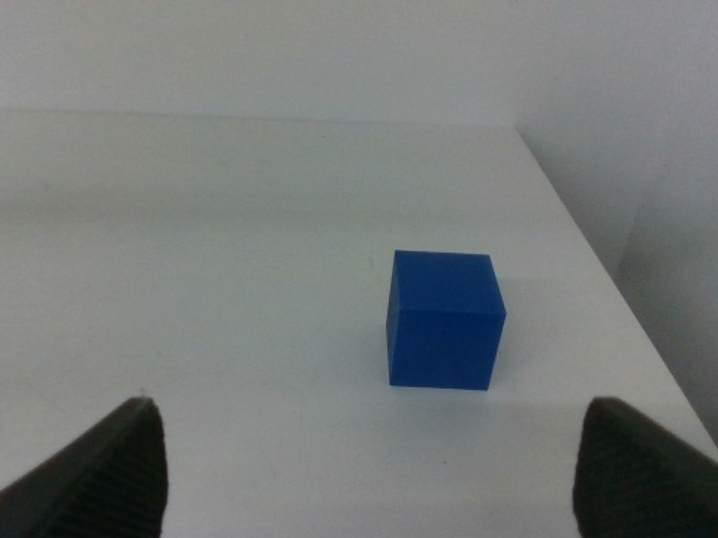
Relative to the gripper, the blue cube is on the right.
The blue cube lies ahead of the gripper tips, along the gripper axis, by 18.0 centimetres.
